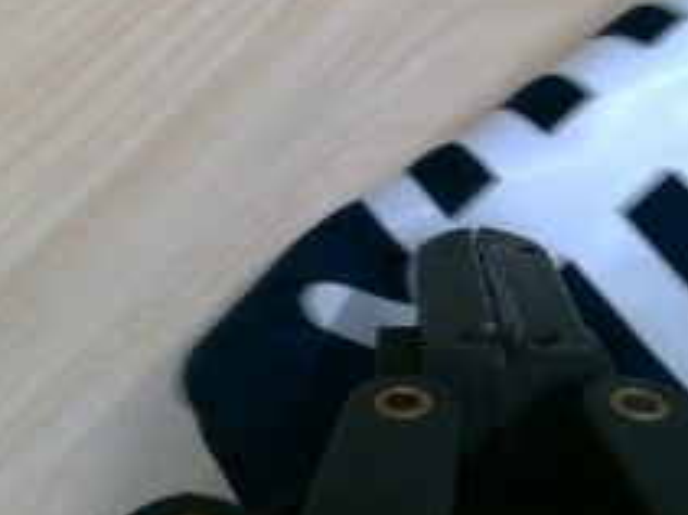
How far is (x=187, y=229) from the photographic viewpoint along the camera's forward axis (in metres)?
0.143

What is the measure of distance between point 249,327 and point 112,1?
0.090m

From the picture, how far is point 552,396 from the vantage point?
7.9 centimetres

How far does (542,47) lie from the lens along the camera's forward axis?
158 mm

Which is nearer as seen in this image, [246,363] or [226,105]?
[246,363]

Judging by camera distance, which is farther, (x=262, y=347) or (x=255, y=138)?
(x=255, y=138)

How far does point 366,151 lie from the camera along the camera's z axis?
0.149m

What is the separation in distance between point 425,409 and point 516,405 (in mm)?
14

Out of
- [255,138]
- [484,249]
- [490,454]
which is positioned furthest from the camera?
[255,138]

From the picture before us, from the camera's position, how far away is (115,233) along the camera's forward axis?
14.3 cm

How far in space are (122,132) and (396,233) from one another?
0.210ft

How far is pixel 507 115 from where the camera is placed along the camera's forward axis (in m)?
0.143

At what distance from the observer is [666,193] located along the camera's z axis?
0.129 metres

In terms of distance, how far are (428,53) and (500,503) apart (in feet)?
0.351

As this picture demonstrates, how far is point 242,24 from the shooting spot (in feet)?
0.527

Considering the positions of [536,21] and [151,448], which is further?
[536,21]

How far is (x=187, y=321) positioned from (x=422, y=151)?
2.30 inches

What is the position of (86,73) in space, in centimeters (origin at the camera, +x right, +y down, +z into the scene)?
(-5.4, -3.9, 15.6)

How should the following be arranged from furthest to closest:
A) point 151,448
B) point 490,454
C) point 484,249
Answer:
point 151,448 > point 484,249 > point 490,454

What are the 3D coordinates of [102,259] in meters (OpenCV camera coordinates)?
(-0.046, 0.000, 0.141)

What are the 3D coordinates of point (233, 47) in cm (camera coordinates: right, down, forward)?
(-2.4, -4.6, 15.8)

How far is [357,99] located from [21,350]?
82 mm

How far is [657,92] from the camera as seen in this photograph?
0.455ft
